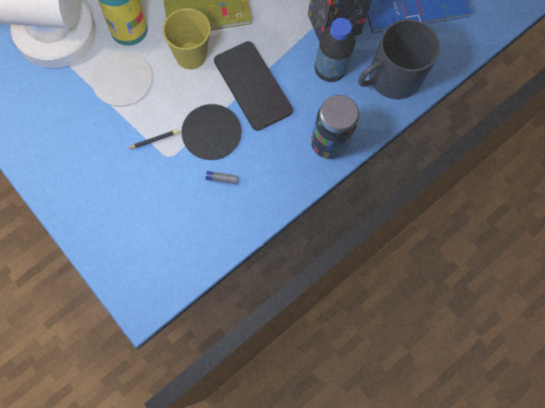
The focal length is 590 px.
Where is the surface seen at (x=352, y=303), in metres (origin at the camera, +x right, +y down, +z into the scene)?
(0.206, 0.259, 1.552)

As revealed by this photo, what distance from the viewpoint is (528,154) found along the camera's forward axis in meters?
1.70

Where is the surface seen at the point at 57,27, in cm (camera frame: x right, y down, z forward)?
(-33.1, -27.4, 90.3)

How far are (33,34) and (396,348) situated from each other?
3.646 feet

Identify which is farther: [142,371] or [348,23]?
[142,371]

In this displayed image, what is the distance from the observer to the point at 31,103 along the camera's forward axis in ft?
3.19

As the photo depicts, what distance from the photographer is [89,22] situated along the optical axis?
98.2 centimetres

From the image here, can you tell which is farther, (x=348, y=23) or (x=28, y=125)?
(x=28, y=125)

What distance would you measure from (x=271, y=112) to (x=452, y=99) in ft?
3.06

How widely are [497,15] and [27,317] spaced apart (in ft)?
4.19

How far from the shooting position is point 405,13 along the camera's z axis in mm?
1038

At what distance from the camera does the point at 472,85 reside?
1.75 metres

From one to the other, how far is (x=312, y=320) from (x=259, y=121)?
724 mm

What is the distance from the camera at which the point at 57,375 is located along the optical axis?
1466 mm

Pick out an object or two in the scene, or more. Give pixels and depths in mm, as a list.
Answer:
- coaster (211, 132): 965 mm
- phone (253, 86): 988 mm
- battery (221, 177): 934 mm
- jar (334, 126): 855 mm

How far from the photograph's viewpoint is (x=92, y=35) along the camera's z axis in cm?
99.6

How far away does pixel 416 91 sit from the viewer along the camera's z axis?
1.00 metres
